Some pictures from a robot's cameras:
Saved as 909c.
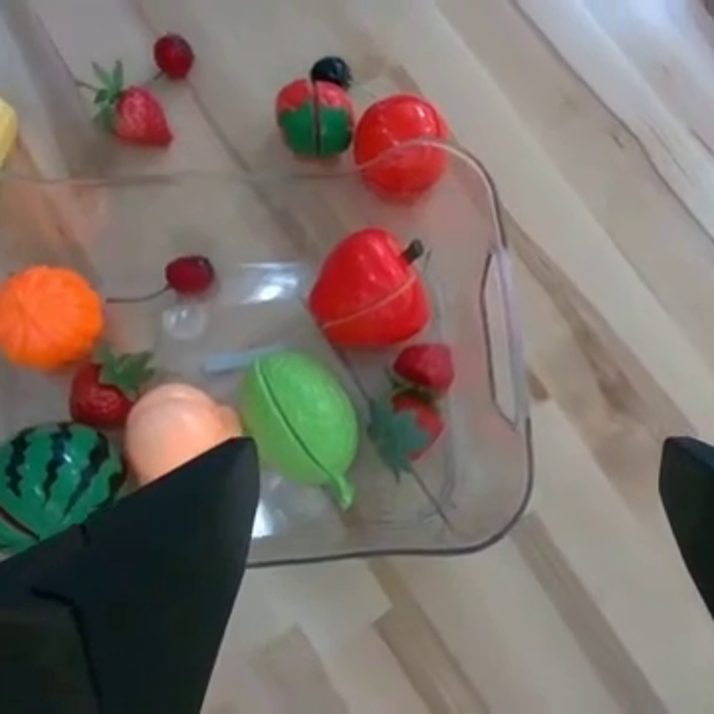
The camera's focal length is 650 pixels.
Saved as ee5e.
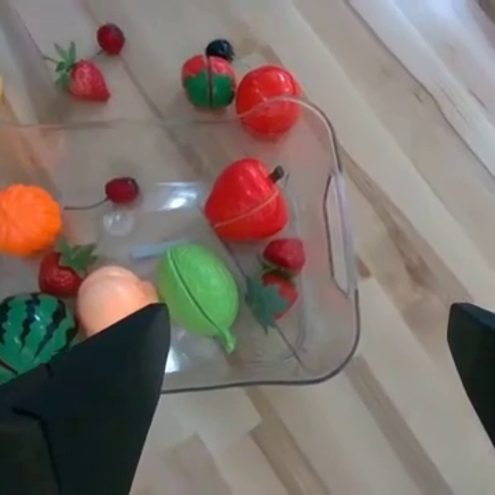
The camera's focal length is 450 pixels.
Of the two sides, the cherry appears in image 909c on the left.
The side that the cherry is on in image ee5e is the left.
